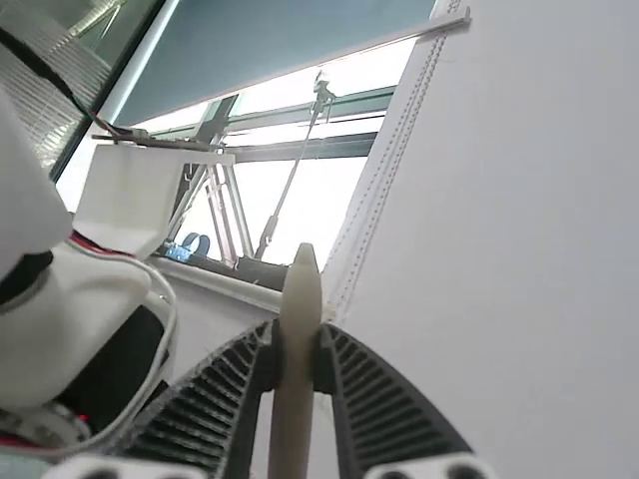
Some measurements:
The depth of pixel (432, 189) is 68.8 cm.
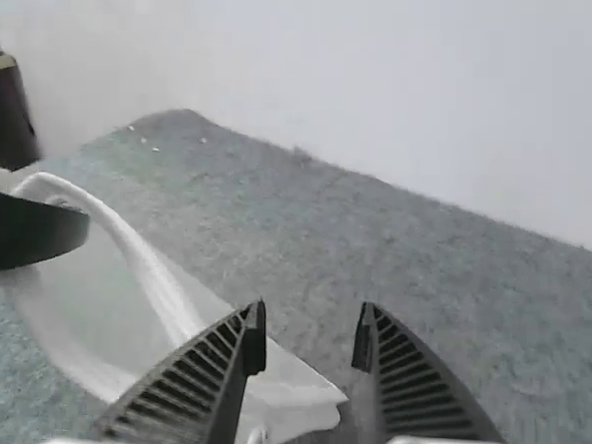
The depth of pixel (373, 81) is 51.9 cm.
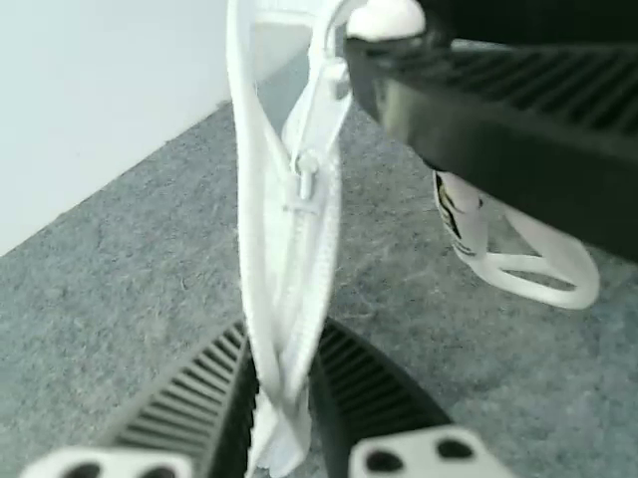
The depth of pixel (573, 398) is 21.7 cm.
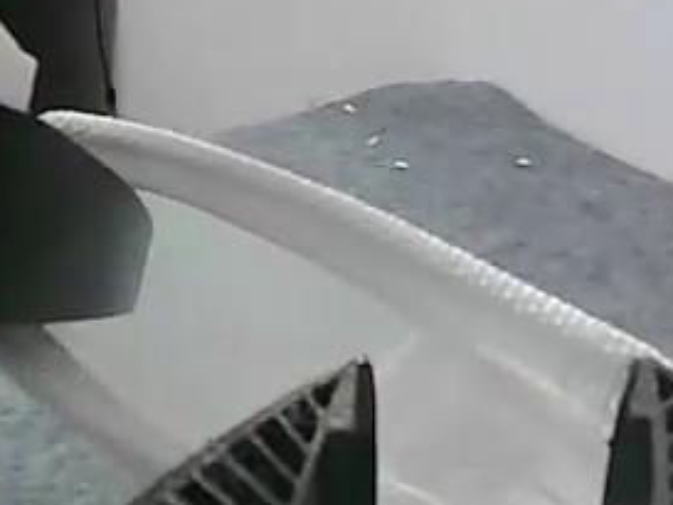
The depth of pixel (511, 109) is 70.6 cm.
